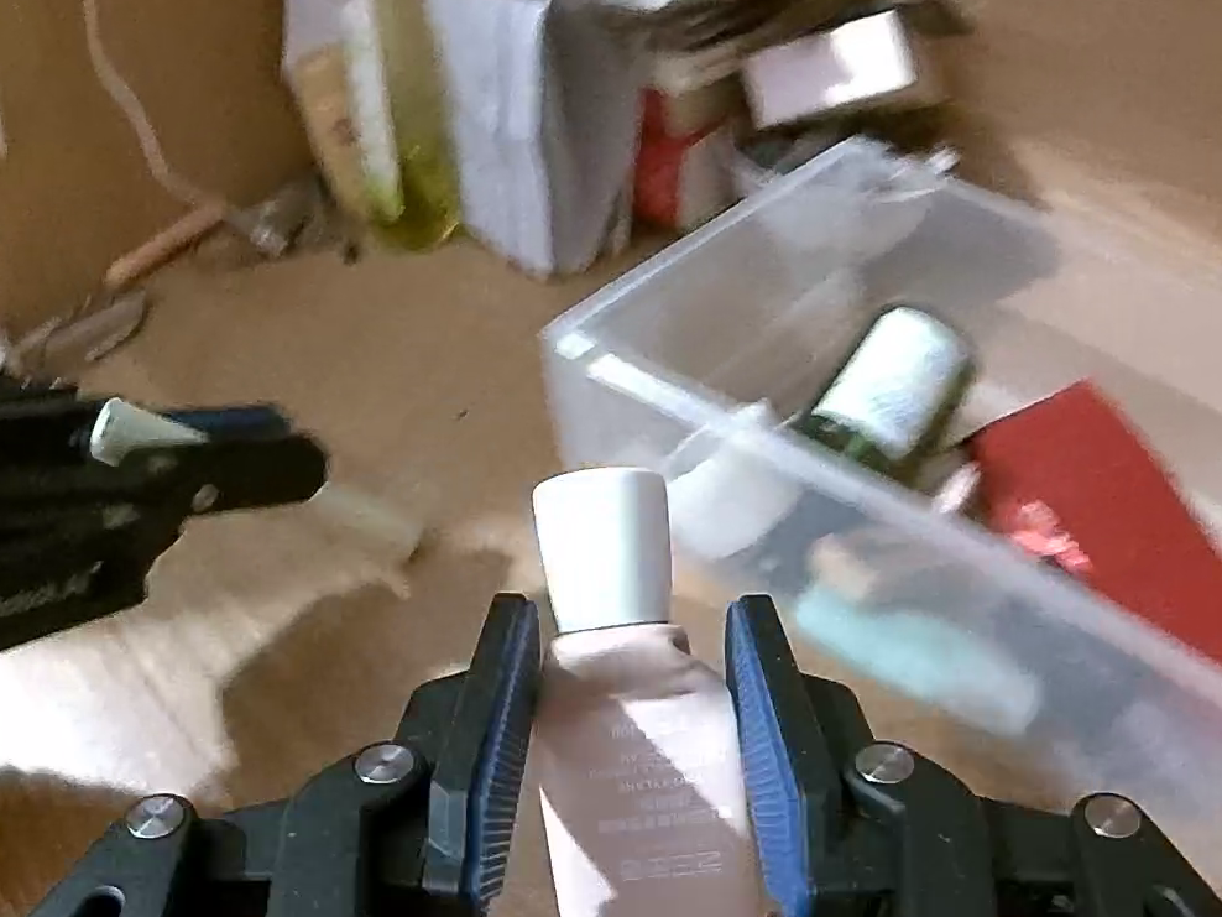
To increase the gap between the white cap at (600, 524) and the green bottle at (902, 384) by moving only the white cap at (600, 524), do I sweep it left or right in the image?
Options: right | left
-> left
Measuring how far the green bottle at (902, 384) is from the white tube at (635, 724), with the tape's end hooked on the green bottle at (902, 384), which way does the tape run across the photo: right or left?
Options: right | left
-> left
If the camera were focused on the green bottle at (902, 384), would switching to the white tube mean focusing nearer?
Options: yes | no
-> yes
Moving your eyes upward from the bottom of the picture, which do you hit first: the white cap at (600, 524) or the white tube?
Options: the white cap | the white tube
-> the white tube
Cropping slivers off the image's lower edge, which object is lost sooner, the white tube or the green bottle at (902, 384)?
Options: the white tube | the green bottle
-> the white tube
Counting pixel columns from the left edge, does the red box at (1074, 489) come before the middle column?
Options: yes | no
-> no
